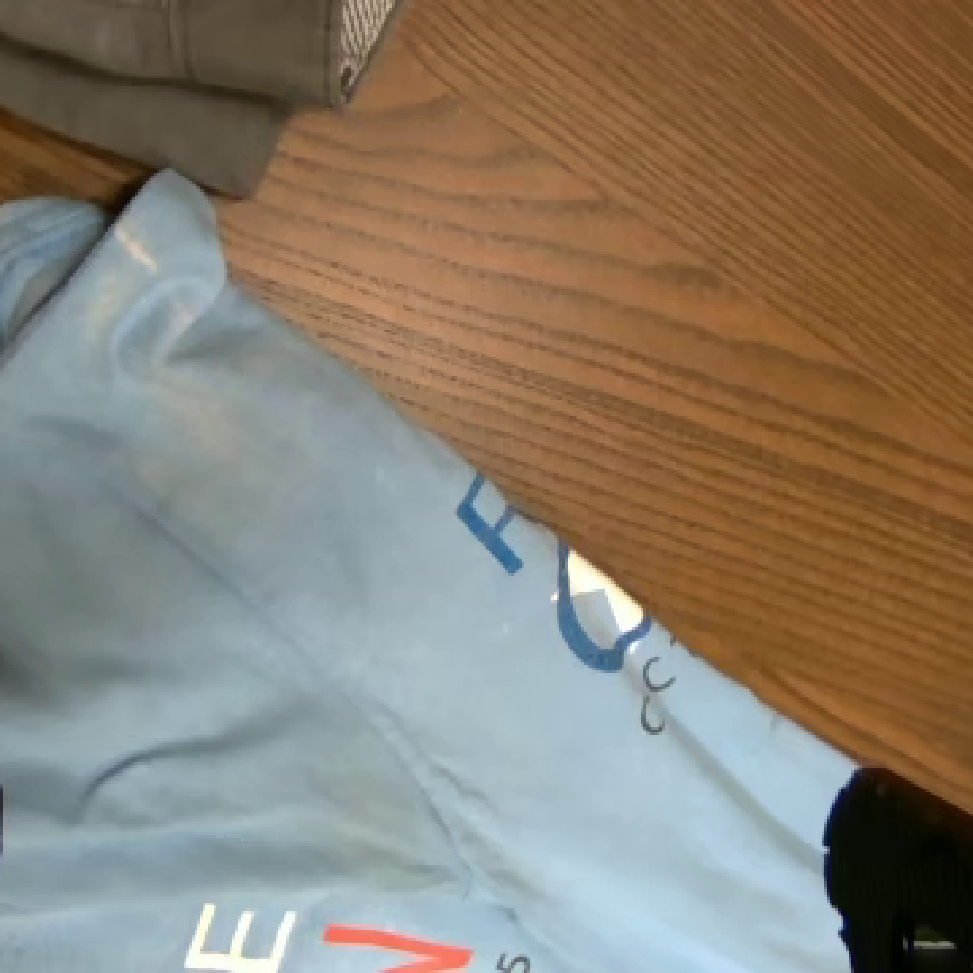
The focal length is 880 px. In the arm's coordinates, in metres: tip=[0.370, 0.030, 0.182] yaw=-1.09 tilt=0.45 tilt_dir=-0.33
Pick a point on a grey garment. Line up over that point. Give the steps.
Grey garment: pixel (204, 133)
Going straight down, the gripper lands at: (218, 509)
Offset right in the picture ≈ -0.004 m
Offset up in the picture ≈ 0.105 m
Picture right, in the arm's axes = (cos(yaw), sin(yaw)) = (cos(-1.09), sin(-1.09)) = (0.462, -0.887)
Picture up, in the arm's axes = (-sin(yaw), cos(yaw)) = (0.887, 0.462)
Move = offset right * picture right + offset up * picture up = -0.004 * (0.462, -0.887) + 0.105 * (0.887, 0.462) = (0.091, 0.052) m
New position = tip + move = (0.370, 0.030) + (0.091, 0.052) = (0.461, 0.082) m
Length of the move = sqrt(0.091^2 + 0.052^2) = 0.105 m
Lined up to begin with (within 0.02 m)? 0.105 >= 0.02, so no
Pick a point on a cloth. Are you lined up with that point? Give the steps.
Cloth: pixel (366, 747)
Going straight down, the gripper lands at: (218, 509)
Offset right in the picture ≈ 0.048 m
Offset up in the picture ≈ -0.085 m
Picture right, in the arm's axes = (cos(yaw), sin(yaw)) = (cos(-1.09), sin(-1.09)) = (0.462, -0.887)
Picture up, in the arm's axes = (-sin(yaw), cos(yaw)) = (0.887, 0.462)
Move = offset right * picture right + offset up * picture up = 0.048 * (0.462, -0.887) + (-0.085) * (0.887, 0.462) = (-0.053, -0.082) m
New position = tip + move = (0.370, 0.030) + (-0.053, -0.082) = (0.317, -0.052) m
Length of the move = sqrt((-0.053)^2 + (-0.082)^2) = 0.098 m
Lined up (within 0.02 m)? 0.098 >= 0.02, so no
